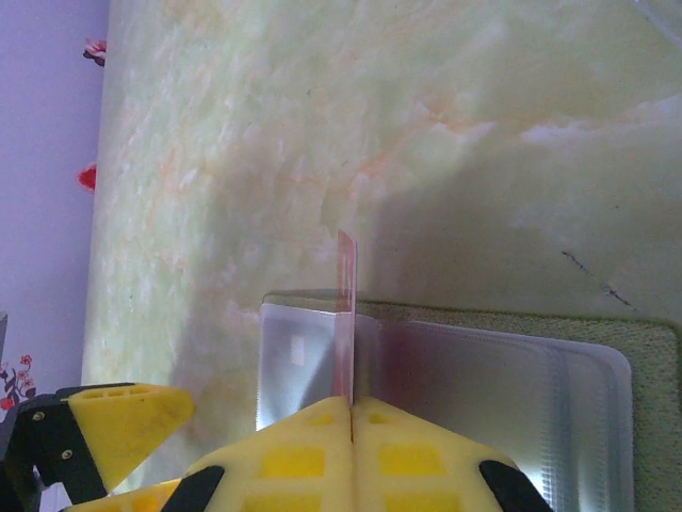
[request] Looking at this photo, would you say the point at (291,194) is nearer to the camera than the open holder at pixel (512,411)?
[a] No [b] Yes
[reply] [a]
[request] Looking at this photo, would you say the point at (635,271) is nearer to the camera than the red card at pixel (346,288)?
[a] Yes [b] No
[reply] [a]
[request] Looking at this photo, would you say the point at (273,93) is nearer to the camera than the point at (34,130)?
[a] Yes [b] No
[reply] [a]
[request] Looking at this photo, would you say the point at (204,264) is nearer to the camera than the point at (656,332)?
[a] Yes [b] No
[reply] [b]
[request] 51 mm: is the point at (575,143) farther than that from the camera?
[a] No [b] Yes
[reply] [b]
